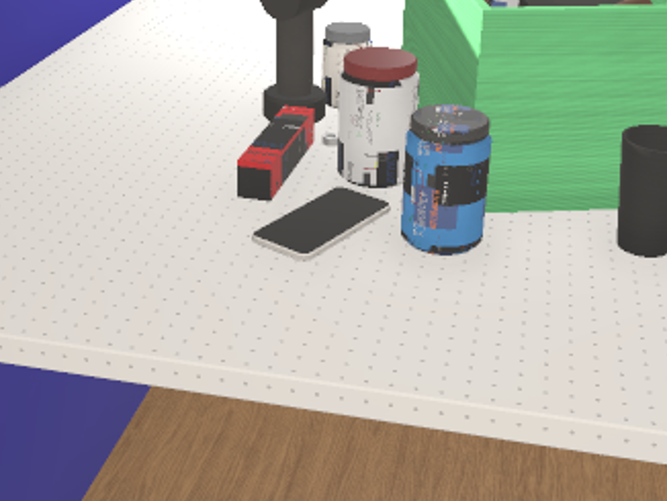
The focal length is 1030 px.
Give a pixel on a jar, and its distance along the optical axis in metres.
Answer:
(445, 178), 0.967 metres

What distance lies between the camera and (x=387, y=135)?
3.647 ft

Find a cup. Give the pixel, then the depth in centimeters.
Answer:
(653,187), 97.8 centimeters

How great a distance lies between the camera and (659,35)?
1.026 meters

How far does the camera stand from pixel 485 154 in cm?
97.3

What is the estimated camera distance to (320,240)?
1.016 meters

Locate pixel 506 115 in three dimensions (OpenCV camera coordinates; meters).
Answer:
(0.175, -0.137, 1.047)

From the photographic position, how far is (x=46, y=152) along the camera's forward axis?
1.213 metres

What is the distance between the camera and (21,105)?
53.21 inches

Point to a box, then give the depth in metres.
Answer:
[275,154], 1.111 metres

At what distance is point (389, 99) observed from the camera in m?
1.092

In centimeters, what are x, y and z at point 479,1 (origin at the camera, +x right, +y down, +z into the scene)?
(14.6, -24.9, 102.1)

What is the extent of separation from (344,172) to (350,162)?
0.060 feet

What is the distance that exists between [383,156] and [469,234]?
0.167m

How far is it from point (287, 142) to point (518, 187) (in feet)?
0.844

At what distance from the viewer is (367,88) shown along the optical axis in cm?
108.8
